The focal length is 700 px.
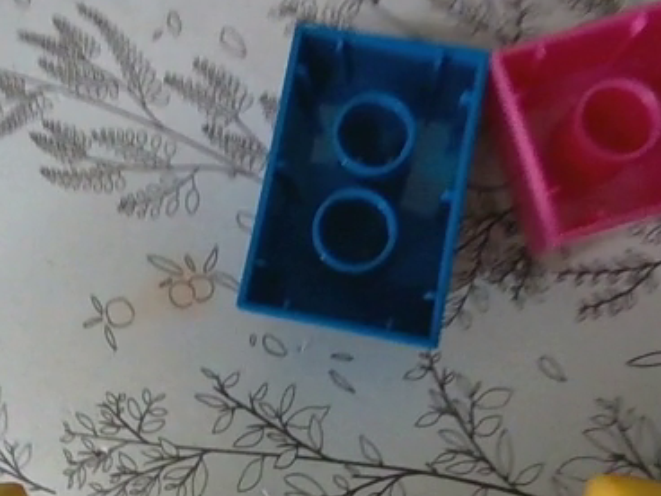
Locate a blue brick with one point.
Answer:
(358, 187)

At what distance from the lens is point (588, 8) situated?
135mm

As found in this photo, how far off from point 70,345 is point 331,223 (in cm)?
5.9

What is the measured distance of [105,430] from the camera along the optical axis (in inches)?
5.15

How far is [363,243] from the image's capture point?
0.121 metres

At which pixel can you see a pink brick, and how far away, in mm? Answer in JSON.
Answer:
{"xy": [622, 124], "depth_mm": 116}

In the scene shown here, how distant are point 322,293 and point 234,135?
1.45 inches

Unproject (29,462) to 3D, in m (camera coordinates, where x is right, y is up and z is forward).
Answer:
(-0.058, -0.041, 0.131)

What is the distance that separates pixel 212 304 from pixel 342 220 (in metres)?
0.033

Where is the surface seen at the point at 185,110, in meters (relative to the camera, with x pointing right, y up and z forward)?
(-0.029, 0.027, 0.138)

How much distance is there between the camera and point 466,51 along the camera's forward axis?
11.2 centimetres

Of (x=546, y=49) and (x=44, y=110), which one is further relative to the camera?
(x=44, y=110)

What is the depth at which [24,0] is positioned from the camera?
144mm

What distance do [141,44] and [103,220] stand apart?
37mm

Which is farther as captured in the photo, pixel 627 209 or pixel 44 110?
pixel 44 110

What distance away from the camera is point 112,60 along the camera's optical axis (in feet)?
0.463

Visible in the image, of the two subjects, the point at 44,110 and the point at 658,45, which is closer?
the point at 658,45

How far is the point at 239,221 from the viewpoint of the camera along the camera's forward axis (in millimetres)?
134

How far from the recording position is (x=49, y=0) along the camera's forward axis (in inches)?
5.67
